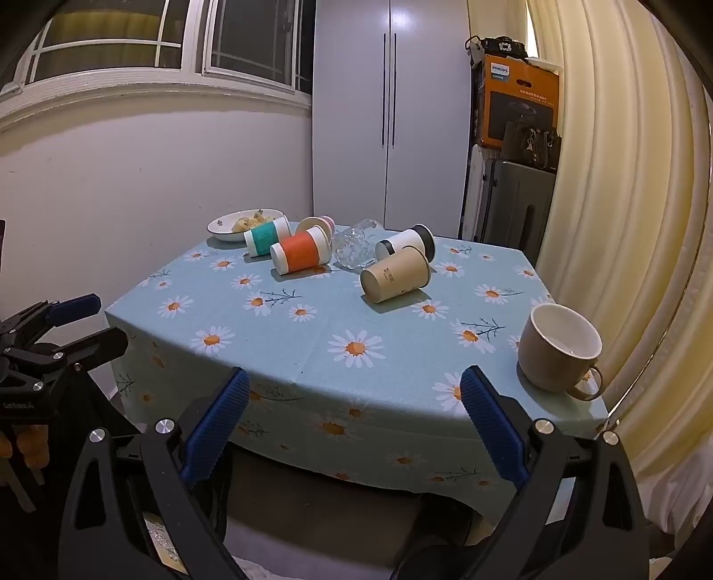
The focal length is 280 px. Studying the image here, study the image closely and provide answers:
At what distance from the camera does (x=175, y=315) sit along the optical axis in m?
0.358

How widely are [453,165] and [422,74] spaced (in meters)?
0.618

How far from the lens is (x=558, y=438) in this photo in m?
0.056

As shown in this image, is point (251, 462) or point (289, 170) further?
point (289, 170)

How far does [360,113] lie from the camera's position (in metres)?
1.425

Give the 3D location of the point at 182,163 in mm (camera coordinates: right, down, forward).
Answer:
(-588, -462, 727)

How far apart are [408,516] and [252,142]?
1486 mm

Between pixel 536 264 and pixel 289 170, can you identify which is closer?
pixel 536 264

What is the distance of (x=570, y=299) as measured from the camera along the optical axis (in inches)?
36.09

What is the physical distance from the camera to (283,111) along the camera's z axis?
1237 mm

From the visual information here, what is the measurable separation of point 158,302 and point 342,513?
55.9 centimetres

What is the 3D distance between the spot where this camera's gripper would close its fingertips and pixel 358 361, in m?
0.173

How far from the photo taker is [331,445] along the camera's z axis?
0.313 m

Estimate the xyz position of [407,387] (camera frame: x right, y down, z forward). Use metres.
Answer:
(0.055, 0.092, 0.266)

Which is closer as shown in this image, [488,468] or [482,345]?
[488,468]

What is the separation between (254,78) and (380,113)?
0.807 metres

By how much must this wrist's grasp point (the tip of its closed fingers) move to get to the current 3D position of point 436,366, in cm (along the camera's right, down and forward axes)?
(9.3, 4.1, 15.9)

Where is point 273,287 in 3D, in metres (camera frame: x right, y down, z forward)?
(-0.128, -0.015, 0.432)

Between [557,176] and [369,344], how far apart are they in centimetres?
123.3

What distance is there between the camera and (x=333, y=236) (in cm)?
51.5

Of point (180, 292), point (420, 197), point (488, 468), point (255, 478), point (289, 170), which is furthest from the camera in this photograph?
point (420, 197)

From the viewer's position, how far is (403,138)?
1.458 meters

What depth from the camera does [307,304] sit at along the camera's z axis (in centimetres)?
39.2

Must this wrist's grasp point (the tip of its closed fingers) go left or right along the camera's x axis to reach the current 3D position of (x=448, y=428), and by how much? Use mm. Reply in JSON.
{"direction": "right", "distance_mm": 94}

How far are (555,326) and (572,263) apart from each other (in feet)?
3.084

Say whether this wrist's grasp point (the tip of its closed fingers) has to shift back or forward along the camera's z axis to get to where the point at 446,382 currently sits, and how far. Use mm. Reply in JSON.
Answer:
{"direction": "forward", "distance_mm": 139}

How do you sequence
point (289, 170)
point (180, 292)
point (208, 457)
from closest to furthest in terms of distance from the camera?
point (208, 457)
point (180, 292)
point (289, 170)
